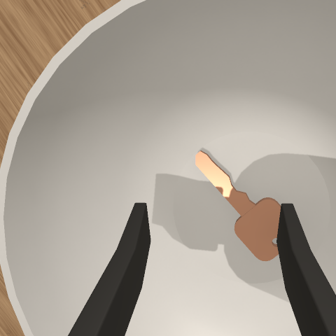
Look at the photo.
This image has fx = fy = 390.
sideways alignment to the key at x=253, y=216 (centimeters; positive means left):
-1.6
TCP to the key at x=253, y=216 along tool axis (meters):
0.007
